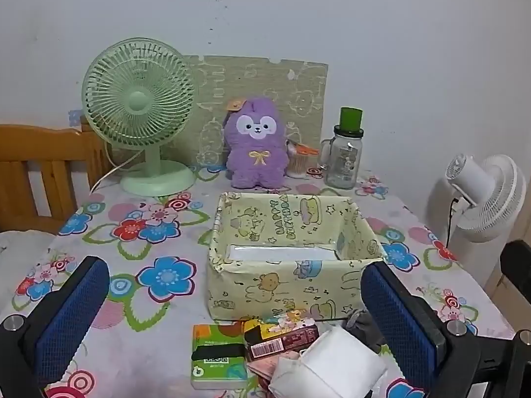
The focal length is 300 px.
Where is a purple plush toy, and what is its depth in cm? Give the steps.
Pixel: (253, 131)
Endpoints: (229, 146), (285, 141)
Size in the image = sqrt((285 - 229)**2 + (146 - 141)**2) = 56 px
Physical size ~ 12.9 cm
Depth = focal length * physical size / size in the image = 300 * 12.9 / 56 = 69.1 cm
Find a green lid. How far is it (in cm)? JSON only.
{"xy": [349, 116], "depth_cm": 63.4}
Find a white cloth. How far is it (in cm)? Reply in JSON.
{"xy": [13, 251], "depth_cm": 52.9}
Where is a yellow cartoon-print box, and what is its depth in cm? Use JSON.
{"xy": [322, 289], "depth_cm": 30.0}
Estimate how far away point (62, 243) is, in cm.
44.6
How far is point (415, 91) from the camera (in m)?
0.742
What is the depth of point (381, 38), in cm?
68.6
